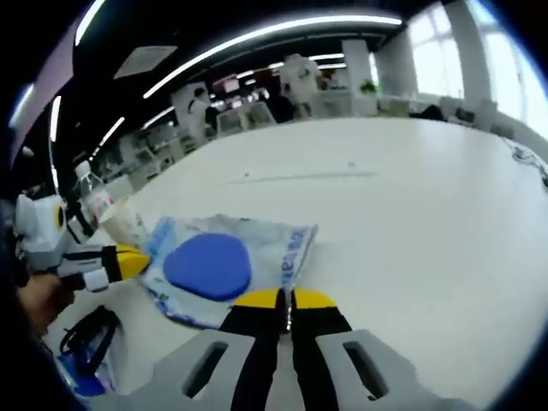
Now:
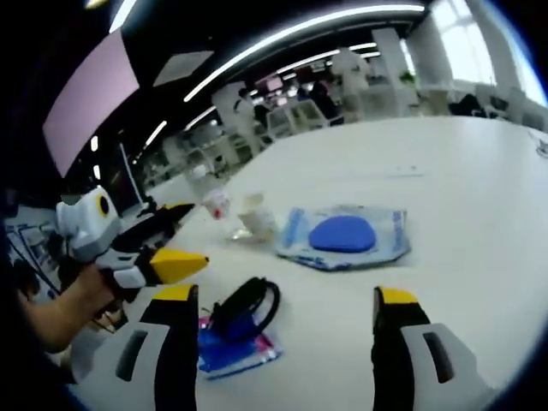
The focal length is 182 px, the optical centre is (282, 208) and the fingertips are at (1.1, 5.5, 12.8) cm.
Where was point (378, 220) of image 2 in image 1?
[266, 243]
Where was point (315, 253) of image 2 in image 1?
[165, 288]
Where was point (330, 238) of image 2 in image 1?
[186, 269]
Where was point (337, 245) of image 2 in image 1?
[193, 283]
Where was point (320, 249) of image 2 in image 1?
[173, 284]
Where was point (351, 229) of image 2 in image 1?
[219, 257]
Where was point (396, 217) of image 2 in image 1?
[296, 240]
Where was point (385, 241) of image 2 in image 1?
[265, 286]
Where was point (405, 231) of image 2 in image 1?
[301, 268]
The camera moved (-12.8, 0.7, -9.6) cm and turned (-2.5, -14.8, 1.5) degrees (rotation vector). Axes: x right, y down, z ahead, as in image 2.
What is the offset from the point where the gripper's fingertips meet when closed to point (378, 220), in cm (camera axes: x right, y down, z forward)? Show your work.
In image 1: (266, 243)
Lens distortion: too large to triangulate
Depth by eye ≈ 26.5 cm
Right of the camera ≈ 15.6 cm
Down from the camera ≈ 1.9 cm
From the fingertips = (right, down, depth) - fingertips = (15.6, 1.9, 26.5) - (1.1, 5.5, 12.8) = (14.5, -3.6, 13.7) cm
Would the fingertips close on that exact spot? no
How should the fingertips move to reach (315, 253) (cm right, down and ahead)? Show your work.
In image 1: (165, 288)
Lens distortion: too large to triangulate
Depth by eye ≈ 27.1 cm
Right of the camera ≈ 5.1 cm
Down from the camera ≈ 7.0 cm
From the fingertips = (right, down, depth) - fingertips = (5.1, 7.0, 27.1) - (1.1, 5.5, 12.8) = (4.0, 1.5, 14.3) cm
Would the fingertips close on that exact spot? no
